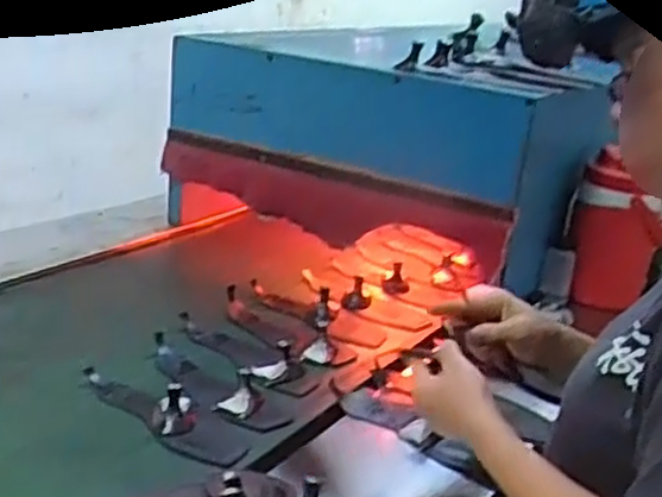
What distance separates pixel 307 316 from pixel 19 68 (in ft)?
4.788

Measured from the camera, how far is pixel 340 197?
4.561 ft

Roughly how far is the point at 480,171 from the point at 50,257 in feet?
2.318

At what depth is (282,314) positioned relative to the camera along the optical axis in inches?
48.81

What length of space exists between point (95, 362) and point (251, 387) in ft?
0.662

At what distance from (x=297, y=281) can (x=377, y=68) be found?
376mm

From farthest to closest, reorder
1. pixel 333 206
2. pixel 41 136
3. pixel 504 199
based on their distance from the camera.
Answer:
pixel 41 136, pixel 333 206, pixel 504 199

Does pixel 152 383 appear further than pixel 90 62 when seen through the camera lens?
No

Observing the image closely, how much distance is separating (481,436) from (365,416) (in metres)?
0.242

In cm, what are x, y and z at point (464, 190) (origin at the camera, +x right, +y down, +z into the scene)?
(19.9, -8.6, 125.2)

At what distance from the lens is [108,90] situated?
254.6 cm

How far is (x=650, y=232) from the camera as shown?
1.390 meters

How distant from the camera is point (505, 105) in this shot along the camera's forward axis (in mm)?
1185

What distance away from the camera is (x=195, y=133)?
1.481m

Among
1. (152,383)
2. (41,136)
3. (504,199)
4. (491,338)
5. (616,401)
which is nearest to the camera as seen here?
(616,401)

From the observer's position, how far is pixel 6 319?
1159 mm

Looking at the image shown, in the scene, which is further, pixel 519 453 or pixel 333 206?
pixel 333 206

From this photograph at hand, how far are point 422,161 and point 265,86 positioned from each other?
294mm

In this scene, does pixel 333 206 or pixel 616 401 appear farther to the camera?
pixel 333 206

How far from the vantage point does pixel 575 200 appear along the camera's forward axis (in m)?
1.372

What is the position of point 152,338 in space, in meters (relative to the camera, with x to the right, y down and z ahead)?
(-0.238, 0.120, 1.110)

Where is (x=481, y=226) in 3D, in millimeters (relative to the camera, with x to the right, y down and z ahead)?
(225, -33, 1248)

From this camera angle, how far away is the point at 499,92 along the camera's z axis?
1.196m
